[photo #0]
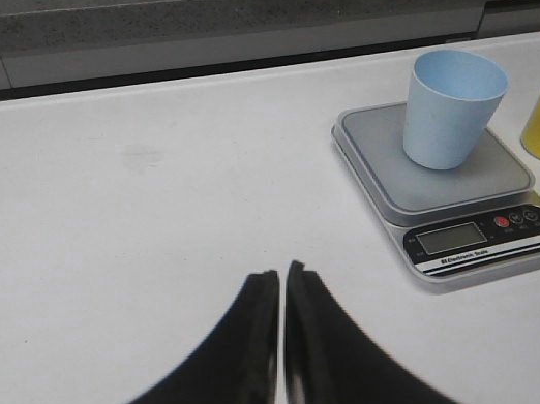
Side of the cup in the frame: right.
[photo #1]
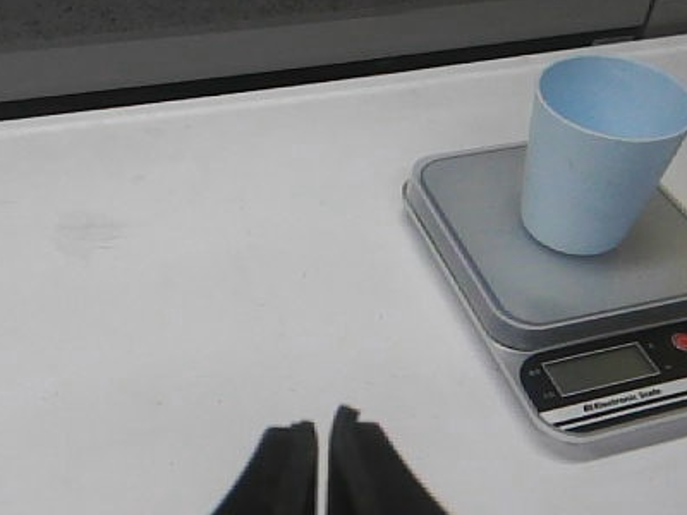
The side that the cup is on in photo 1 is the right.
